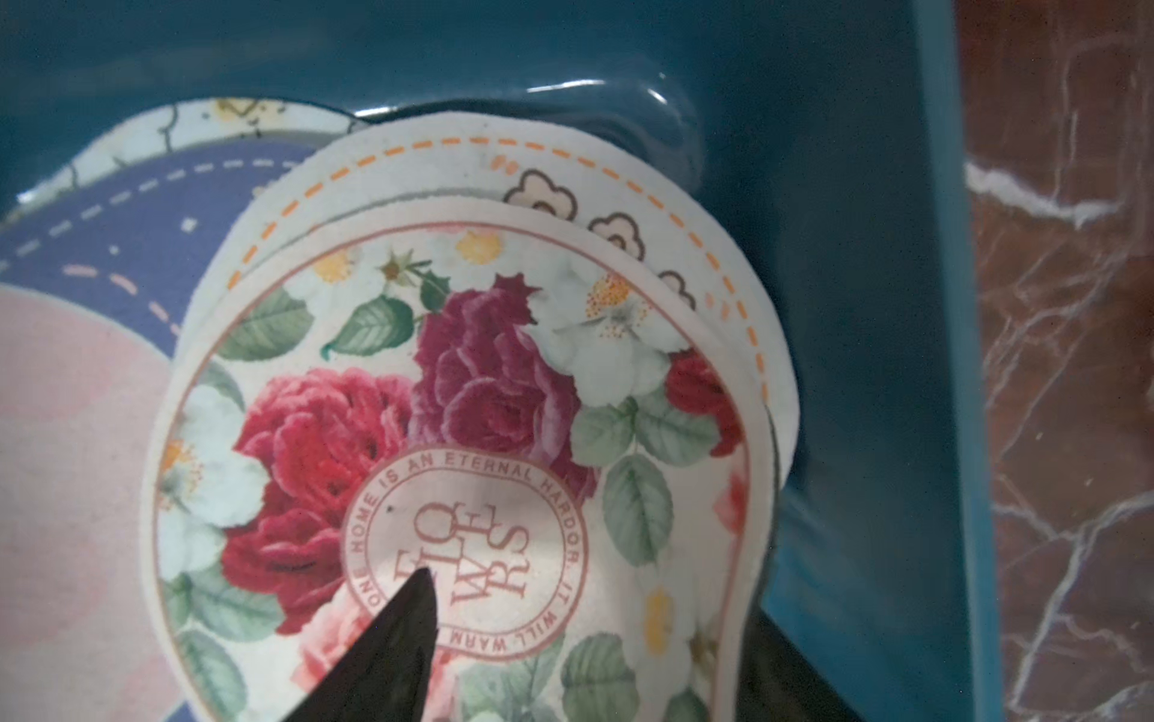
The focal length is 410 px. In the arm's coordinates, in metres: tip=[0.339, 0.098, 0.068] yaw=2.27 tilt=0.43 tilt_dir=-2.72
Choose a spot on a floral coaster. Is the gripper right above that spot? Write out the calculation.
Floral coaster: pixel (487, 412)
Where the gripper would land: (558, 536)
Gap right in the picture ≈ -0.020 m
Gap up in the picture ≈ 0.034 m
Picture right, in the arm's axes = (cos(yaw), sin(yaw)) = (cos(2.27), sin(2.27)) = (-0.644, 0.765)
Picture up, in the arm's axes = (-sin(yaw), cos(yaw)) = (-0.765, -0.644)
Move = gap right × picture right + gap up × picture up = -0.020 × (-0.644, 0.765) + 0.034 × (-0.765, -0.644) = (-0.013, -0.037) m
Target = tip + move = (0.339, 0.098) + (-0.013, -0.037) = (0.326, 0.061) m
Distance to move = √((-0.013)² + (-0.037)²) = 0.039 m
Lined up (within 0.02 m)? 0.039 ≥ 0.02, so no
